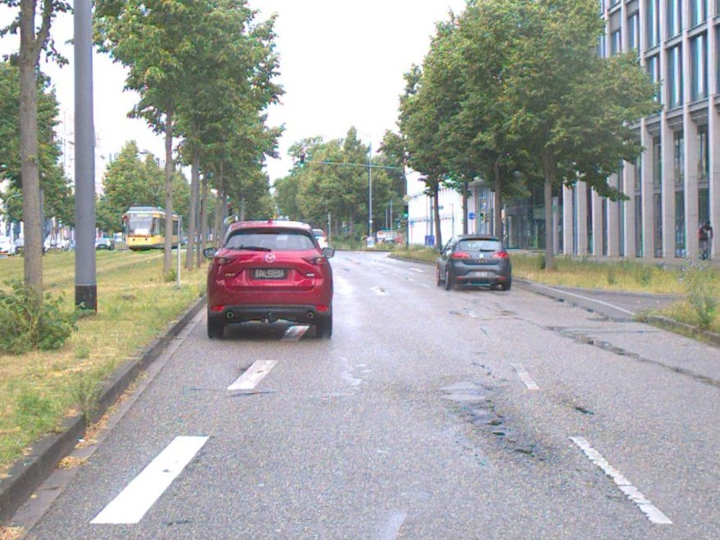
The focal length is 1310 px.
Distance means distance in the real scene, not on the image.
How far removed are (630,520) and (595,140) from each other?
37.0 m

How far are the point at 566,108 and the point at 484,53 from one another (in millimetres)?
4148

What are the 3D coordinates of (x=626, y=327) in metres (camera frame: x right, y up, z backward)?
(4.37, -0.90, -21.76)

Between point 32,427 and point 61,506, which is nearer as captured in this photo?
point 61,506

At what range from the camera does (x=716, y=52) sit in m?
61.0

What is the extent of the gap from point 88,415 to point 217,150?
149 ft

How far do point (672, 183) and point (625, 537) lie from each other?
63.9m

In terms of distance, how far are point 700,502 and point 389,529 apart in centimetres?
190

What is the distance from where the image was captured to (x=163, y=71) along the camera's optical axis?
109 feet

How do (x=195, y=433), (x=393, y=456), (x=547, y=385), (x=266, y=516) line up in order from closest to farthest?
(x=266, y=516) < (x=393, y=456) < (x=195, y=433) < (x=547, y=385)

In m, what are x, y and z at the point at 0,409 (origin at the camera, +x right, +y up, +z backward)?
(-2.69, -0.99, -9.75)

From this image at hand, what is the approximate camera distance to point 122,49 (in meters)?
32.1

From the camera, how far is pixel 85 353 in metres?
13.9

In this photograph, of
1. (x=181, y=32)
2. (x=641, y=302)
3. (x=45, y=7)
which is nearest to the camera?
(x=45, y=7)

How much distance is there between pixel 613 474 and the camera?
844cm

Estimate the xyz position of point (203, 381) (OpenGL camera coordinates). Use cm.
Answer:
(-161, -110, -1348)

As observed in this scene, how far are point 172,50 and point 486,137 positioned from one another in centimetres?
2097

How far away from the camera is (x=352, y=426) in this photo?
412 inches

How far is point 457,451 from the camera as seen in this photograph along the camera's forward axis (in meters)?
9.20

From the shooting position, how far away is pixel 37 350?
1489 cm

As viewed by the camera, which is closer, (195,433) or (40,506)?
(40,506)

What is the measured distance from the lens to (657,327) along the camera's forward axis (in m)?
21.7
